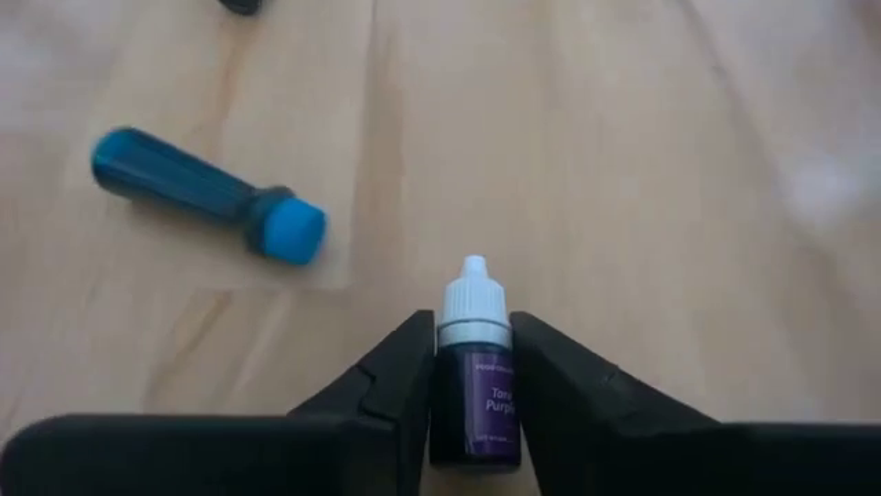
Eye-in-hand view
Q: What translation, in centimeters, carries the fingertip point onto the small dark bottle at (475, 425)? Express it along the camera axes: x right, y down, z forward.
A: (-0.3, 1.5, -2.5)
